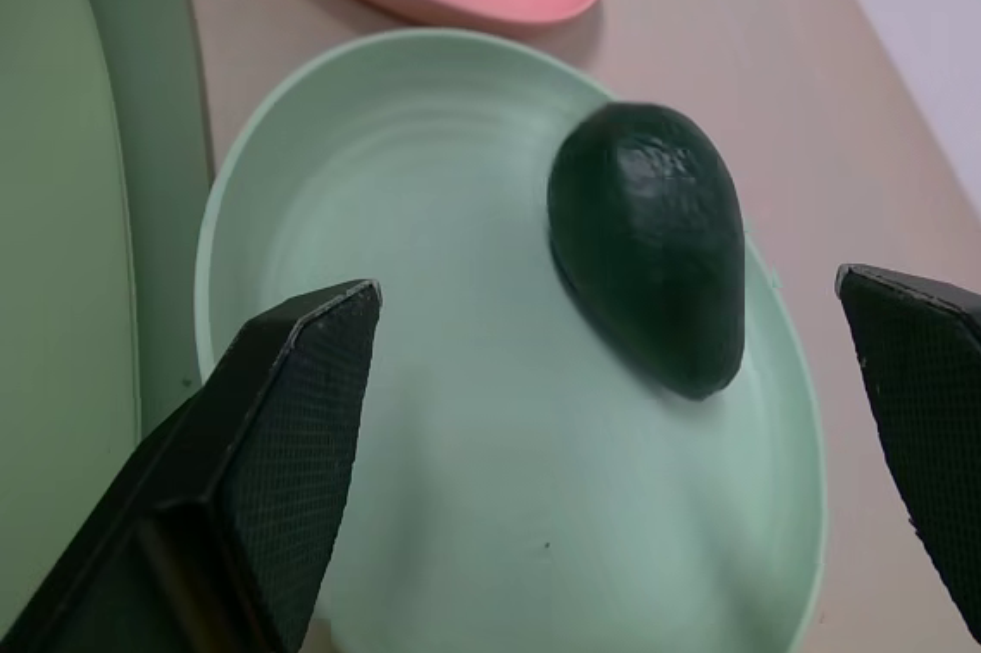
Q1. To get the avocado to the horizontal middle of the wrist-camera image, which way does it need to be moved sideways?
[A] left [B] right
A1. [A] left

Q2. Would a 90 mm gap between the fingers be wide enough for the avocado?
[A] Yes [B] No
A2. [A] Yes

